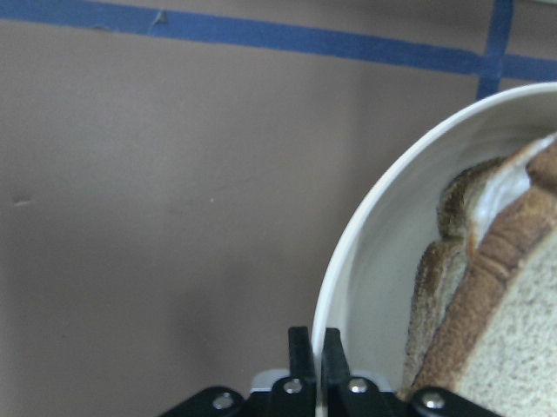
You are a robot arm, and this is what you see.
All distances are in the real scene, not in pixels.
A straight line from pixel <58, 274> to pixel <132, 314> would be four centimetres long.
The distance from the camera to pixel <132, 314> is nineteen centimetres.
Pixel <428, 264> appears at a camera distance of nineteen centimetres.
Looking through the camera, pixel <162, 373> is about twenty centimetres away.
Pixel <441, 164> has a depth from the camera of eighteen centimetres.
